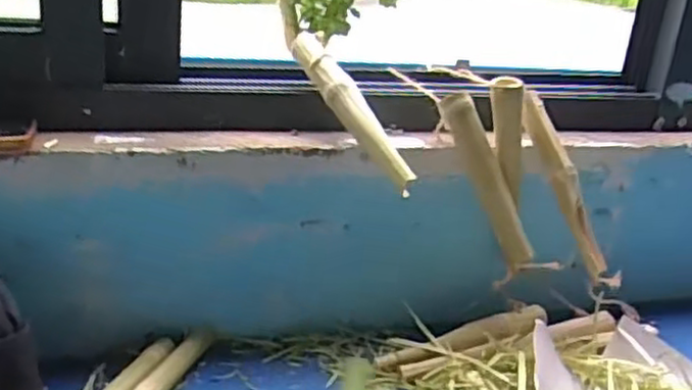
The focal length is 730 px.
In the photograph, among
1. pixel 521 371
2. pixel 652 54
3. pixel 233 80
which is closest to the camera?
pixel 521 371

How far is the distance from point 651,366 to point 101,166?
1.599ft

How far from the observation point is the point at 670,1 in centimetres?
77.9

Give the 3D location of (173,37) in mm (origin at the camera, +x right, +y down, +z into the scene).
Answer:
(-154, -141, 649)

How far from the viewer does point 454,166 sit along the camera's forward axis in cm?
67.6

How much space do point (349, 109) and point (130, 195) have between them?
19.6 cm

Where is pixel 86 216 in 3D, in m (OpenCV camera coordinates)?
(-0.208, 0.018, 0.582)

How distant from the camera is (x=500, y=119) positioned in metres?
0.649

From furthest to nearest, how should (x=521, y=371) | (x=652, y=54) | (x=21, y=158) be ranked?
(x=652, y=54), (x=521, y=371), (x=21, y=158)

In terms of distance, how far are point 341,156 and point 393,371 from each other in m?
0.190

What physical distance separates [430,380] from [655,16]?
1.565 feet

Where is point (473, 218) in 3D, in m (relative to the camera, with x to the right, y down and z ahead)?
(0.120, 0.023, 0.688)

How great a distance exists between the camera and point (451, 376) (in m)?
0.623

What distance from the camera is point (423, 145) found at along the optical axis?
668 millimetres

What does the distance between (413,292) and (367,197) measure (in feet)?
0.359

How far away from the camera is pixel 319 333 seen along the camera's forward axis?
0.686 metres

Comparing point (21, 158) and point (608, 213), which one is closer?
point (21, 158)

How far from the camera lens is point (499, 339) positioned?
0.657 m

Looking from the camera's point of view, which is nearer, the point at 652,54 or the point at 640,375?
the point at 640,375

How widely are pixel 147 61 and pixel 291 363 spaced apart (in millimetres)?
298

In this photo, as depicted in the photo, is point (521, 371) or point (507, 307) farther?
point (507, 307)

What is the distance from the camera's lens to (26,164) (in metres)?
0.550

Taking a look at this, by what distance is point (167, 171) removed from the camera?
593 millimetres
